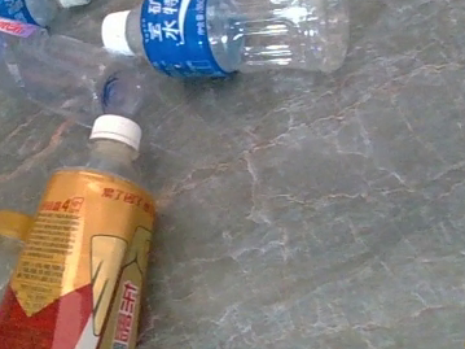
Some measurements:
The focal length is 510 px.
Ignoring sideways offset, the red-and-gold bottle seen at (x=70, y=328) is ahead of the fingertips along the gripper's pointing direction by 0.111 metres.
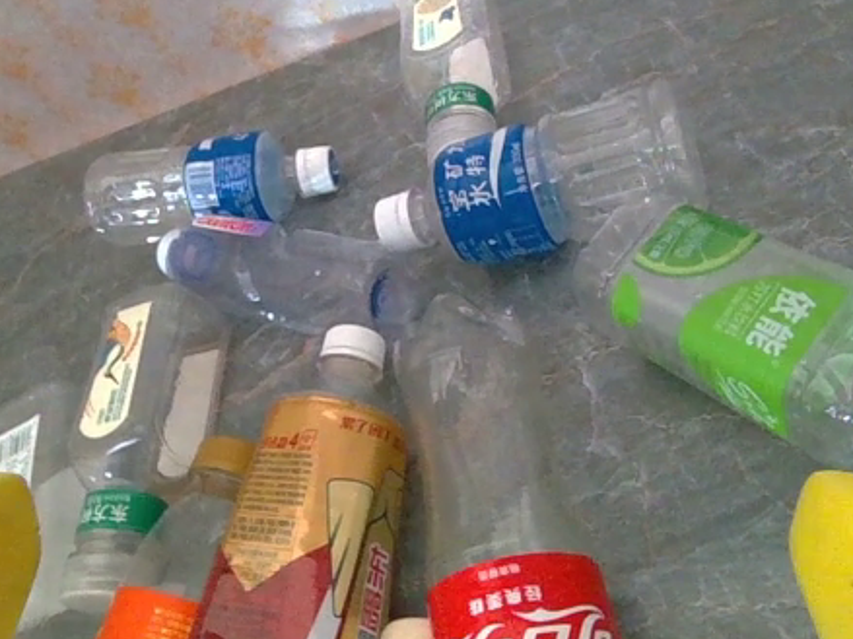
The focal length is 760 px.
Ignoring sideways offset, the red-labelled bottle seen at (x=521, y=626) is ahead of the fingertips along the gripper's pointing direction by 0.084 metres.
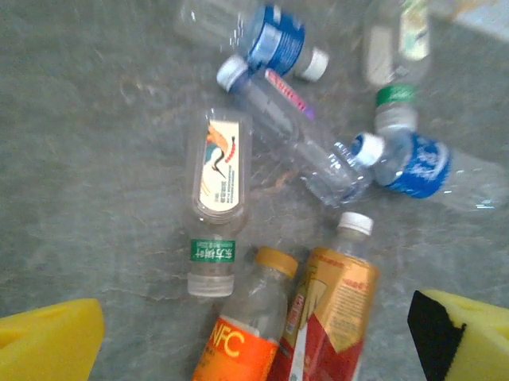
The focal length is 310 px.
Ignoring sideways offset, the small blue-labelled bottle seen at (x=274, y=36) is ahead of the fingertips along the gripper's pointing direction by 0.255 metres.
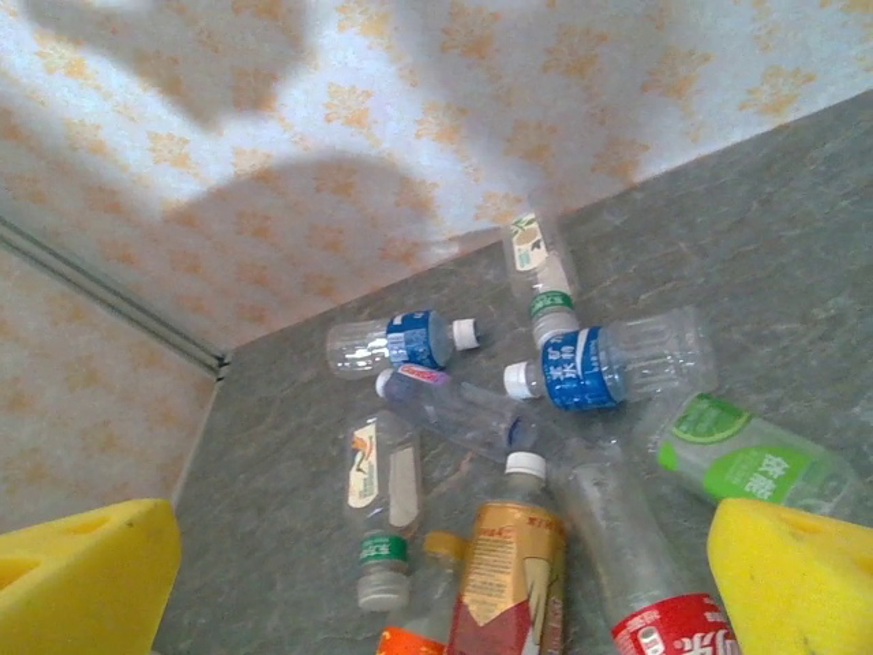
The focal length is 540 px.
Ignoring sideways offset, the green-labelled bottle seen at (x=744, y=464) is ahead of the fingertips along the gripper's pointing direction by 0.170 metres.
